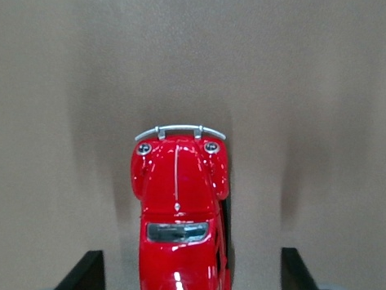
the surface at (267,92)-to-surface at (62,259) depth gap (m): 0.026
sensor-to-red beetle toy seen at (183,227) distance (m): 0.136
the surface at (318,30) z distance from camera (m): 0.142
